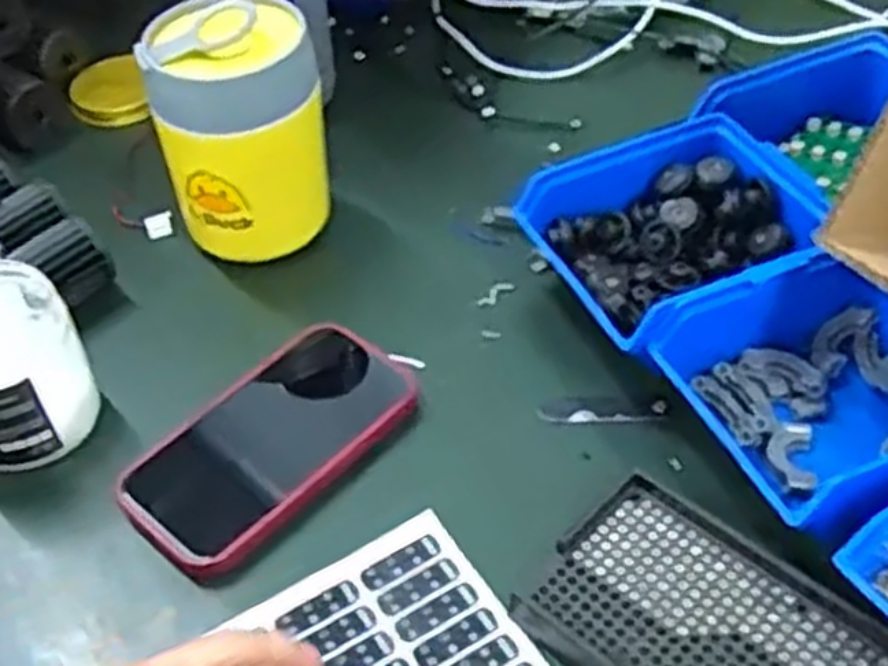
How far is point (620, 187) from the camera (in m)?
0.529
